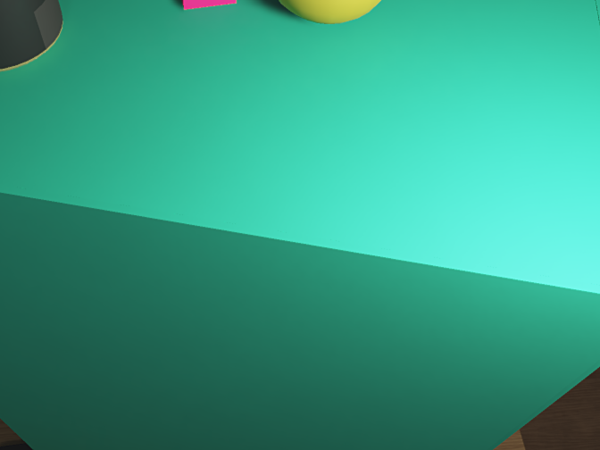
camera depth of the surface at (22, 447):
78.4 cm
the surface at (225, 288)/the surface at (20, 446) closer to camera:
the surface at (225, 288)
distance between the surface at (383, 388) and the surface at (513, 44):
21.0 cm
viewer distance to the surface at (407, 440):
45.8 cm
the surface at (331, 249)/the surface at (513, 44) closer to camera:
the surface at (331, 249)
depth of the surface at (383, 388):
38.2 cm
